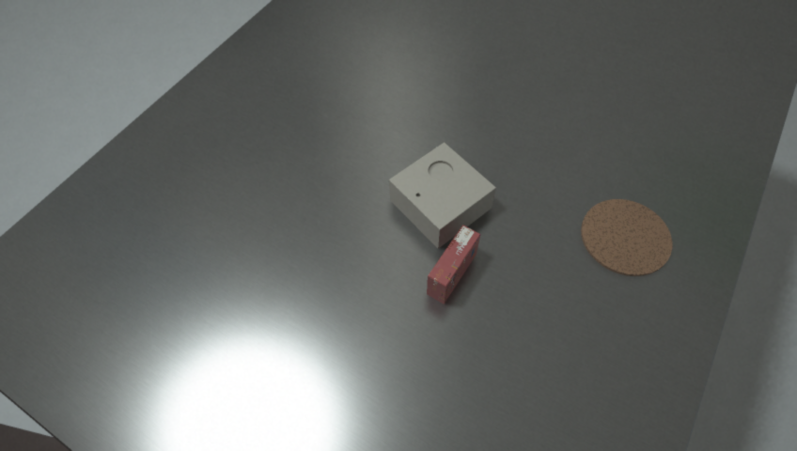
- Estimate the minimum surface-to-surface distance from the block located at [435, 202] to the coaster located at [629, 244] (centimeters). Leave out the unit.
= 11
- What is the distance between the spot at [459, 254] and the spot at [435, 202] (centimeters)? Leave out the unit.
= 7
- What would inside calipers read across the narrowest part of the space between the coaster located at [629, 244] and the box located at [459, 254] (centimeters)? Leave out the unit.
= 12
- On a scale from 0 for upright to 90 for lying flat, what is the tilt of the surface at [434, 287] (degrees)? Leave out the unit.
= 0
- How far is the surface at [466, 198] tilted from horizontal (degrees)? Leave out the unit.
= 0
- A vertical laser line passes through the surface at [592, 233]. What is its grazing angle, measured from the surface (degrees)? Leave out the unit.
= 90
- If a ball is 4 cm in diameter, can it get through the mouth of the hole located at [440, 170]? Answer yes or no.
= no
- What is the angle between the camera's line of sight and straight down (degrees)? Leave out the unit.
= 31
